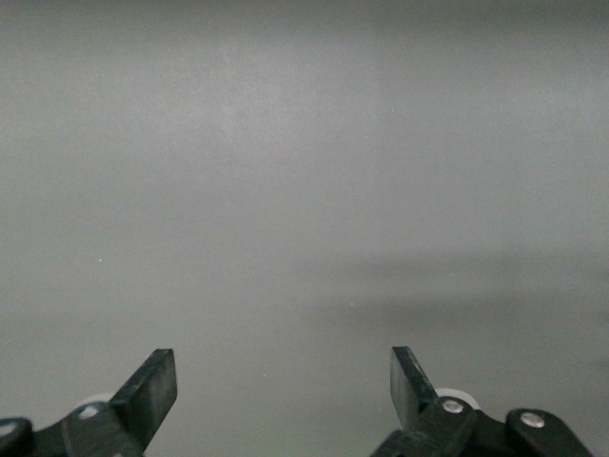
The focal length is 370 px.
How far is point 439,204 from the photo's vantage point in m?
0.54

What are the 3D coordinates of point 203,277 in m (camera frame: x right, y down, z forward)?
(-0.162, 0.070, 0.574)

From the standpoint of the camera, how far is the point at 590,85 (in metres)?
0.50

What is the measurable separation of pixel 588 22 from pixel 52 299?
88.2 centimetres

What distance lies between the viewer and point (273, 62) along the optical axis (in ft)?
1.69

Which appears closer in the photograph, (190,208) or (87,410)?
(87,410)

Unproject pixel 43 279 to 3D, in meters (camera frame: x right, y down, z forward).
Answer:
(-0.425, 0.075, 0.588)

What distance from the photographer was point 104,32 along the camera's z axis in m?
0.52

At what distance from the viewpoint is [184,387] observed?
608 mm

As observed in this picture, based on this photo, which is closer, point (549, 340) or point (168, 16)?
point (168, 16)

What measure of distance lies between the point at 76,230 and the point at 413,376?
601mm

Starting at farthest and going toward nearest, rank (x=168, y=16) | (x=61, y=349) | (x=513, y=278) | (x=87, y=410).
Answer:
1. (x=61, y=349)
2. (x=513, y=278)
3. (x=168, y=16)
4. (x=87, y=410)

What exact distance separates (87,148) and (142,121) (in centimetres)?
9.6

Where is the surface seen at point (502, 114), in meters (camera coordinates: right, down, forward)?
(0.273, -0.165, 0.511)

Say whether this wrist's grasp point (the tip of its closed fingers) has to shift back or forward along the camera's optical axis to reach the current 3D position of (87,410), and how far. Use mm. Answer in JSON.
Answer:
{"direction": "back", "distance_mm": 60}

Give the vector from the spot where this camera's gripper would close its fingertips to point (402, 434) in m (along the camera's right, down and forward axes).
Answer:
(0.033, -0.014, -0.077)

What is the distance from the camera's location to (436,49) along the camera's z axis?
0.50 m

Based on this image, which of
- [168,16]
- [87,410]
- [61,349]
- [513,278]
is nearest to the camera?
[87,410]

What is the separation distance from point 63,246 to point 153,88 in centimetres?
28.6

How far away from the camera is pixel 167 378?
0.474 ft

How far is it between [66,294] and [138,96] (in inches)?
13.23

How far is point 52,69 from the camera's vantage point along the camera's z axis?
0.53 metres

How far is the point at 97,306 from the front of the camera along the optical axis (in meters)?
0.59

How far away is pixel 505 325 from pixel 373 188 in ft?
0.96

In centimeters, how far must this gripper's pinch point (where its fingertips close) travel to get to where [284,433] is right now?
52.6

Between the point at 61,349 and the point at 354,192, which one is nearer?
the point at 354,192

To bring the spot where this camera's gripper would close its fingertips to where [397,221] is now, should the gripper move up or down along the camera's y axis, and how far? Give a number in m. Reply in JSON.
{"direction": "up", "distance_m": 0.079}
